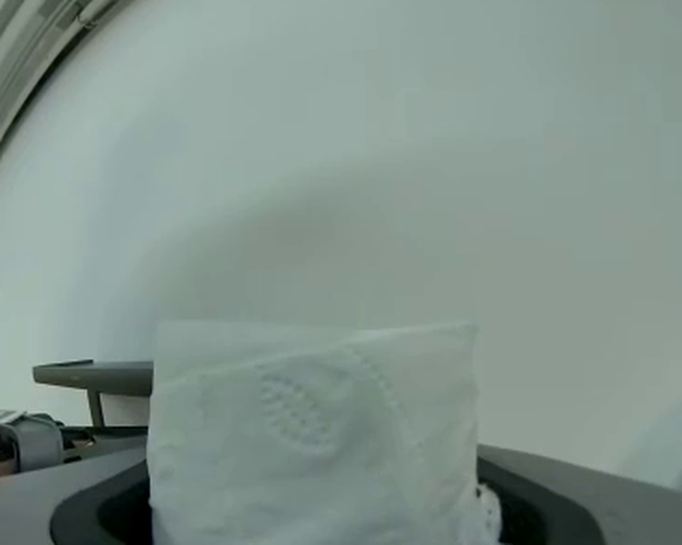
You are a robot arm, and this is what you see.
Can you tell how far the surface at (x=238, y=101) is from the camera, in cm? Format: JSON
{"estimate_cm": 32.1}
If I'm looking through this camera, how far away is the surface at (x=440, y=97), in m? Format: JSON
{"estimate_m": 0.252}
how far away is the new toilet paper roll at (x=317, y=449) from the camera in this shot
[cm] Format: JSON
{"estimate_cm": 6.1}
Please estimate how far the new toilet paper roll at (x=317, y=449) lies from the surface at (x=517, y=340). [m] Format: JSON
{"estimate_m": 0.198}
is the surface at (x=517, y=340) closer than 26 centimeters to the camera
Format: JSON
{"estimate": true}
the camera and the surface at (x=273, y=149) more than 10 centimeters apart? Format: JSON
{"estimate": true}
